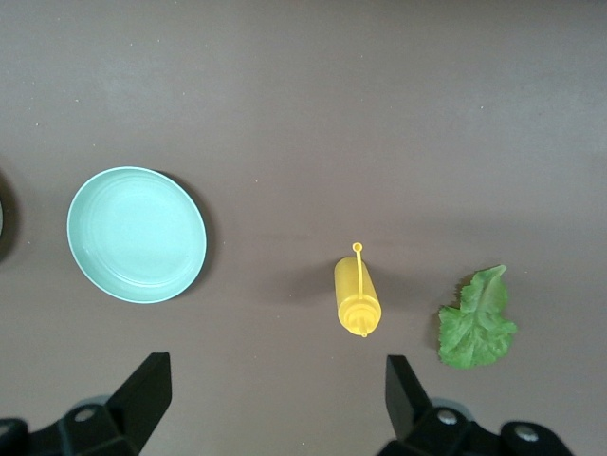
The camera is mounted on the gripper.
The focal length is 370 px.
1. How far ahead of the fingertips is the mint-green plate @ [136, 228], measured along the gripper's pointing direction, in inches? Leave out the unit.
14.7
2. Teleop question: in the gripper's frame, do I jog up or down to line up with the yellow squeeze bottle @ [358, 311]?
down
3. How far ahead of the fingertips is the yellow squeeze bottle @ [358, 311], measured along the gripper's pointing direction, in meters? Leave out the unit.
0.221
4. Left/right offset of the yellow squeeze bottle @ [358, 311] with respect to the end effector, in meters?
right: 0.069
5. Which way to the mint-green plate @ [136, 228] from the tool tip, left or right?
left
